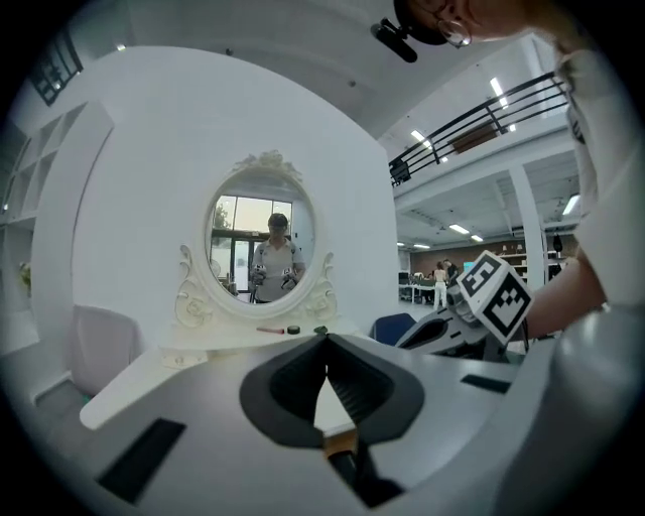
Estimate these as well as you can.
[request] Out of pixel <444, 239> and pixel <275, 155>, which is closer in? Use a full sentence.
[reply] Depth-wise, of pixel <444, 239> and pixel <275, 155>, the nearer is pixel <275, 155>.
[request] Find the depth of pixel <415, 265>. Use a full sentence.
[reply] The distance from the camera to pixel <415, 265> is 4965 mm.
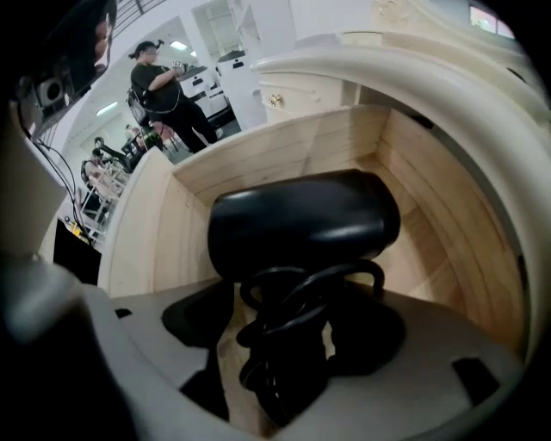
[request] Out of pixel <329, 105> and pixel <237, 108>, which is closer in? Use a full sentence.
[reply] Depth-wise, of pixel <329, 105> and pixel <237, 108>, the nearer is pixel <329, 105>.
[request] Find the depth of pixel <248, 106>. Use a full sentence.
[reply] The distance from the camera to pixel <248, 106> is 765 mm.
